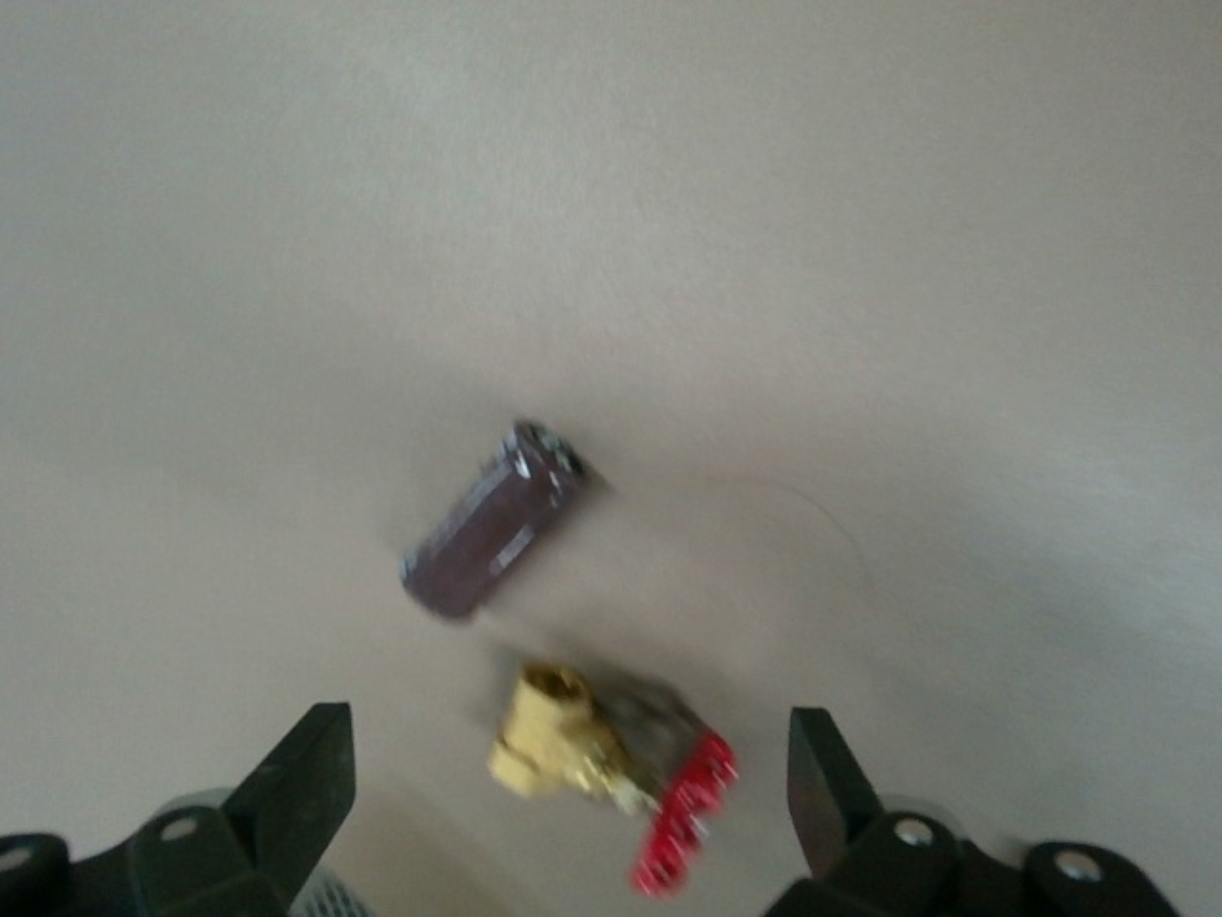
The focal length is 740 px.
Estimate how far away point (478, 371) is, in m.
0.237
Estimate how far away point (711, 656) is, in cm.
24.3
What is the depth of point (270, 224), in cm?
23.6
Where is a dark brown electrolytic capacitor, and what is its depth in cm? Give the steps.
Location: (527, 486)
Edges: (426, 604), (562, 440)
Size in pixels = sqrt((562 - 426)^2 + (604 - 440)^2) = 213 px
True size ≈ 6.6 cm
Depth = focal length * true size / size in pixels = 740 * 6.6 / 213 = 22.9 cm
